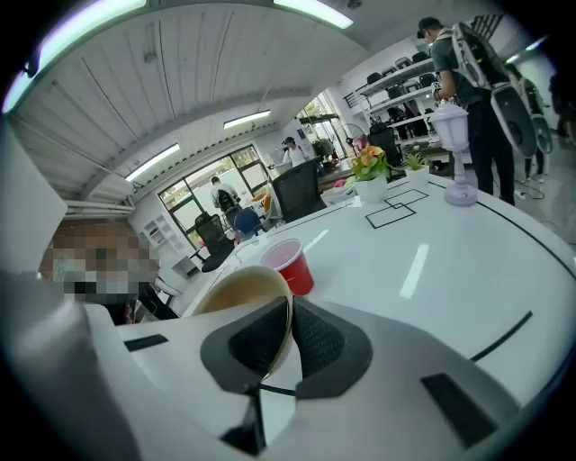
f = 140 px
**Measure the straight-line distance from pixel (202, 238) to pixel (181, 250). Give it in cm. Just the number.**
198.2

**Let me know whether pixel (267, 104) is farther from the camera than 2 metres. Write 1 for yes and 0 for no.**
1

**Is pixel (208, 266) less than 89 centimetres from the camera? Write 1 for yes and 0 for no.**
0

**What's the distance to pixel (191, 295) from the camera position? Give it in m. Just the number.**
2.266

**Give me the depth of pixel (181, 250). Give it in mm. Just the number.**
3133

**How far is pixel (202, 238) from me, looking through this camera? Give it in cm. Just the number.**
196.6

